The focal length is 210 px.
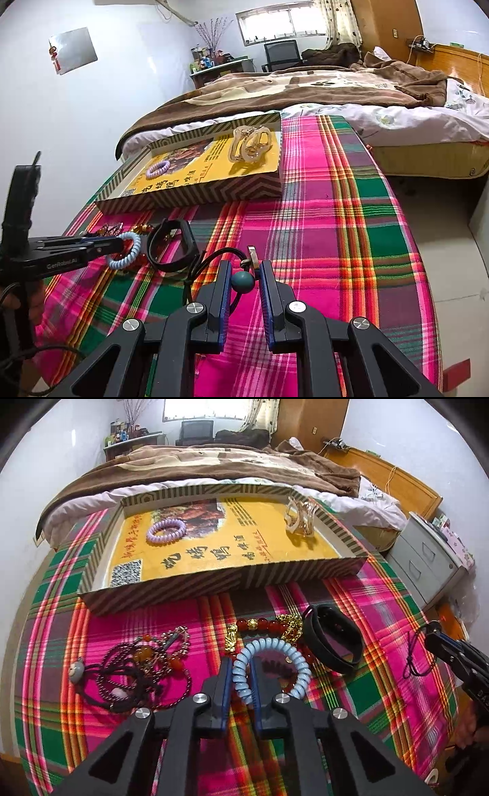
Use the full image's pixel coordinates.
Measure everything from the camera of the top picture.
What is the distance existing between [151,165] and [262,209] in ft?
1.041

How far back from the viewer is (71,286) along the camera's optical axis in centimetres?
20.2

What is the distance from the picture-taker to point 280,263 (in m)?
0.171

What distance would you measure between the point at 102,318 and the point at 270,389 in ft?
0.599

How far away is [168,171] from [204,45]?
2.980 meters

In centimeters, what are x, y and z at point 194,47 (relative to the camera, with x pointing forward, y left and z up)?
(236.8, 69.9, 217.7)

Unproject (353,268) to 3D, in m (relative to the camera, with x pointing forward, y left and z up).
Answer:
(0.147, -0.089, -0.055)

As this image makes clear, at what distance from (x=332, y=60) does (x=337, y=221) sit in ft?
7.950

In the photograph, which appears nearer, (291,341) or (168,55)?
(291,341)

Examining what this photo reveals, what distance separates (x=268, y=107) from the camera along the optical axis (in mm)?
736

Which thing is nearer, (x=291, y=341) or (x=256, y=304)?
(x=291, y=341)

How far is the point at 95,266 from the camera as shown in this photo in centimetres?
22.4

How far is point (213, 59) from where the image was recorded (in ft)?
7.941

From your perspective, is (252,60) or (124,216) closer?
(124,216)

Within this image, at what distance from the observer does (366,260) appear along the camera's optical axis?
5.83 inches

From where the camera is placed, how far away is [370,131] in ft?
1.823

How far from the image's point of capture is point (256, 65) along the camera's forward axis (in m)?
2.463

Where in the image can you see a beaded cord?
[243,281]
